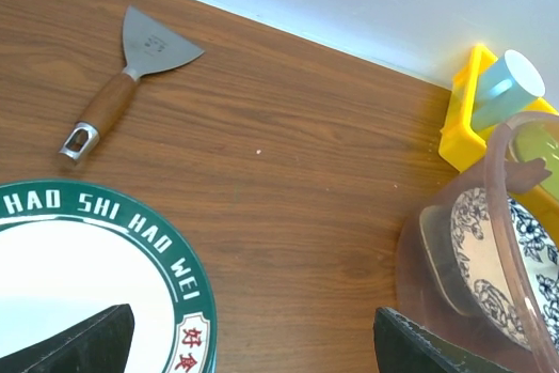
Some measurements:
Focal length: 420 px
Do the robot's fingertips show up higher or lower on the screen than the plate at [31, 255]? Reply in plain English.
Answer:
The robot's fingertips are lower in the photo.
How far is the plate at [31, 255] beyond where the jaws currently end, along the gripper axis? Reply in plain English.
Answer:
For the fingertips to be even with the plate at [31, 255], the arm must advance 0.101 m.
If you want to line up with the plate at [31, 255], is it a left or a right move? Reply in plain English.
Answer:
In this image, the plate at [31, 255] sits on the gripper's left.
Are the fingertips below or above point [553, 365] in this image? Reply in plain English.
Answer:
The fingertips appear above point [553, 365] in the image.
